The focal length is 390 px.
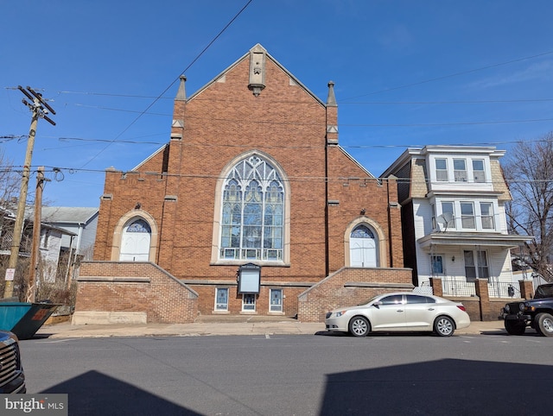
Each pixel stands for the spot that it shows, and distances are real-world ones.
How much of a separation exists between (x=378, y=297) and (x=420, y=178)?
1336cm

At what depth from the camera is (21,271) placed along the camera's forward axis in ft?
76.5

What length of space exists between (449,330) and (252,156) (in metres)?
13.7

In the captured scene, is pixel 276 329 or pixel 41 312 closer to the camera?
pixel 41 312

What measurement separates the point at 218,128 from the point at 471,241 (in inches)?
601

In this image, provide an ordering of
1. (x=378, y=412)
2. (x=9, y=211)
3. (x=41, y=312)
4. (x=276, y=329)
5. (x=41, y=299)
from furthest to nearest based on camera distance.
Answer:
(x=9, y=211), (x=41, y=299), (x=276, y=329), (x=41, y=312), (x=378, y=412)

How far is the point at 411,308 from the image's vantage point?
12.0 meters

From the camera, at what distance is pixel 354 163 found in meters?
22.1

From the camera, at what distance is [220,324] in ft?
52.4

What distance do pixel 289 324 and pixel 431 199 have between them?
12084 mm

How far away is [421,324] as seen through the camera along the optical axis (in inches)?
471

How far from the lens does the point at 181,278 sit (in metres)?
19.8

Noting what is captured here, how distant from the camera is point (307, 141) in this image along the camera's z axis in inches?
875

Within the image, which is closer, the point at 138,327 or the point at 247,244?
the point at 138,327

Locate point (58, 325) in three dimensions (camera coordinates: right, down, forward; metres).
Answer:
(-9.28, 5.01, 16.53)

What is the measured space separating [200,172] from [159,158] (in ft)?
9.06

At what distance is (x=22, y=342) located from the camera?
11.3 metres

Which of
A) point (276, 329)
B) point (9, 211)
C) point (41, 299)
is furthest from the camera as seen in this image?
point (9, 211)

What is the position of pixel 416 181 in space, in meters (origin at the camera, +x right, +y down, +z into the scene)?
(8.39, -1.58, 23.38)

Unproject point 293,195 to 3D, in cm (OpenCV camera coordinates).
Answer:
(93, -69, 2144)

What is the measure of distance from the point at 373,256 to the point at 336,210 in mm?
3259

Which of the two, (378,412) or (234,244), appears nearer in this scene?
(378,412)

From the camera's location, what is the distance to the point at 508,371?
6.53m
